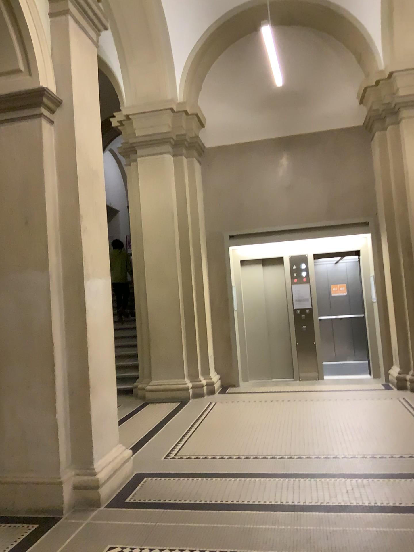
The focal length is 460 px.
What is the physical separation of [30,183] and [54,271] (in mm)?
736

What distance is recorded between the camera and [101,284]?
12.6ft

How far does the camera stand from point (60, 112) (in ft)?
12.2

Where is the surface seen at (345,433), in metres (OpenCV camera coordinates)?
(1.39, 1.64, 4.58)

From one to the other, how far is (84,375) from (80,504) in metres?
0.95

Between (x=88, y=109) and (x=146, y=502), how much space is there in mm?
3196

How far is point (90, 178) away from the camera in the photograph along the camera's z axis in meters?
3.82

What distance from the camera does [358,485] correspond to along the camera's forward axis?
11.4 ft

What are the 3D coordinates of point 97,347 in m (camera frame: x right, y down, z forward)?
(-0.91, 0.64, 3.81)

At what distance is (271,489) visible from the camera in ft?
11.5

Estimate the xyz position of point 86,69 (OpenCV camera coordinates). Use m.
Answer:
(-1.03, -1.73, 3.95)

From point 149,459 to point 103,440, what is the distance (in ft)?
2.40

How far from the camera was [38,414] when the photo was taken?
11.4 ft

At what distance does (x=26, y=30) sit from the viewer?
11.6 feet

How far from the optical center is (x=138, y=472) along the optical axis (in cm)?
406

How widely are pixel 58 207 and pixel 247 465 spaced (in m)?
2.75

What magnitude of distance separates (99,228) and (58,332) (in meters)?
0.93

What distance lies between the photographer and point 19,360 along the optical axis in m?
3.54
